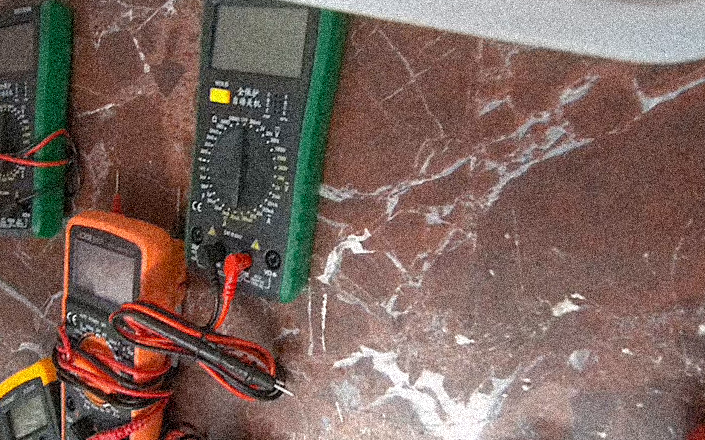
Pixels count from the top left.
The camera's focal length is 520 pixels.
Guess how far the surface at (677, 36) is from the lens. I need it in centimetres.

14.1 centimetres

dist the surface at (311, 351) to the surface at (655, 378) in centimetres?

17.0 centimetres

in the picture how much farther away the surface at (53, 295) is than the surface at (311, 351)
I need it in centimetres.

9.8 centimetres

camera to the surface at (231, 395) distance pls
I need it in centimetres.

34.9 centimetres

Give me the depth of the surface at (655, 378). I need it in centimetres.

25.0 centimetres

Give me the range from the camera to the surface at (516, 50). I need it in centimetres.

25.4 centimetres

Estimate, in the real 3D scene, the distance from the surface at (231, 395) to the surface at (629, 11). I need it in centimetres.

30.2 centimetres

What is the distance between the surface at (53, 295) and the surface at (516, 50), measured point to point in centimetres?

38.9 centimetres

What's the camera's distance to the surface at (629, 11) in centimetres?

14.4 centimetres

